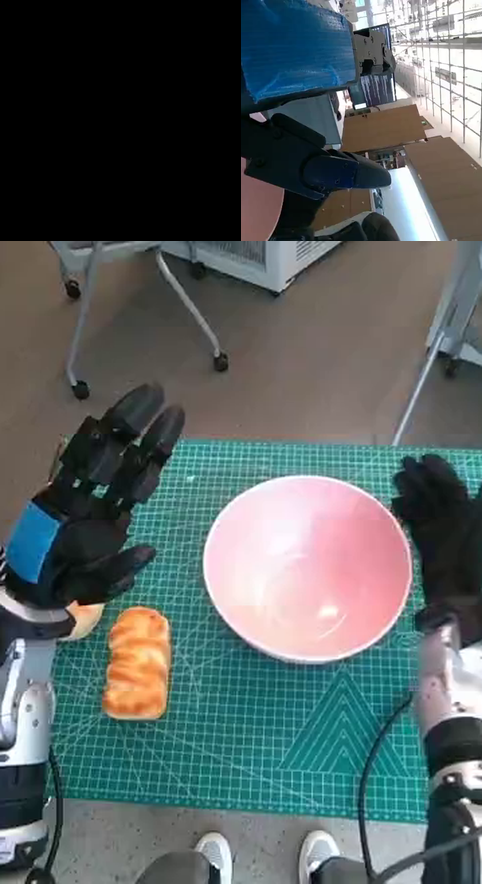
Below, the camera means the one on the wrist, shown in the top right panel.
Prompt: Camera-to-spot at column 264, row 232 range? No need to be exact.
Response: ~11 inches.

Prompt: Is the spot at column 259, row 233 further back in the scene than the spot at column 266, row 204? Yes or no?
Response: No.

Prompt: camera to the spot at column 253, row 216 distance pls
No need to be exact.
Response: ~11 inches.

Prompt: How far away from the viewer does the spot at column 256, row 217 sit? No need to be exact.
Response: ~11 inches.

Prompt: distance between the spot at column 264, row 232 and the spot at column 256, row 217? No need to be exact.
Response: ~1 inch.

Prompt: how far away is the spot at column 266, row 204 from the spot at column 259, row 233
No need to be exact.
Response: ~2 inches.

